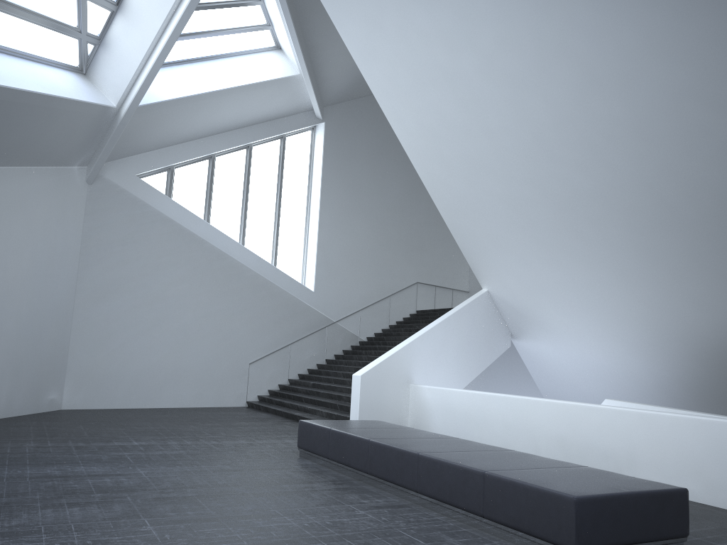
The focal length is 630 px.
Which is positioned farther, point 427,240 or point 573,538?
point 427,240

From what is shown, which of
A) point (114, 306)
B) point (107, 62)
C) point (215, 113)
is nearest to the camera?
point (107, 62)

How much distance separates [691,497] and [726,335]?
13.1 ft

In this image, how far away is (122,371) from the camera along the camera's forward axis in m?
16.2

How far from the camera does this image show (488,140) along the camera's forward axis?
39.4 feet

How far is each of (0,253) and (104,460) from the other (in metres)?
5.97

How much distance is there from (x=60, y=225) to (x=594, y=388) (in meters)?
14.3

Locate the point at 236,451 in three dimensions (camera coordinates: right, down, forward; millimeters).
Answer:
(-2060, 2898, 10178)

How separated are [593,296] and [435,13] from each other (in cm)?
688

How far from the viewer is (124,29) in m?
13.4

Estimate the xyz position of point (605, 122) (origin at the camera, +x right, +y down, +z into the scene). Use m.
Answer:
(3.59, -2.23, 9.34)

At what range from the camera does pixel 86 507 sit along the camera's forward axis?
6.19 metres

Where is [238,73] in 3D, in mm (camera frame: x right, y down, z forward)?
(-3419, -5464, 17275)

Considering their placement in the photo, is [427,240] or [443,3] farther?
[427,240]

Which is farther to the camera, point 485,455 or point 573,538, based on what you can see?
point 485,455

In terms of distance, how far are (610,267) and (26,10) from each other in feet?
38.5

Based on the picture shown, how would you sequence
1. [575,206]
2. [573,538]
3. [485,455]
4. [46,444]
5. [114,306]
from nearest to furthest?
[573,538] → [485,455] → [46,444] → [575,206] → [114,306]

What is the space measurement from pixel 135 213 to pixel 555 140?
1111 cm

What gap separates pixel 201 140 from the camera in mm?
18177

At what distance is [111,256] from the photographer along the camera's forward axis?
16.1m

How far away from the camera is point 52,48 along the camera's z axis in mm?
12730

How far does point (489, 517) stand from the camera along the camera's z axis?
603cm

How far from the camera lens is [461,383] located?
1627 centimetres
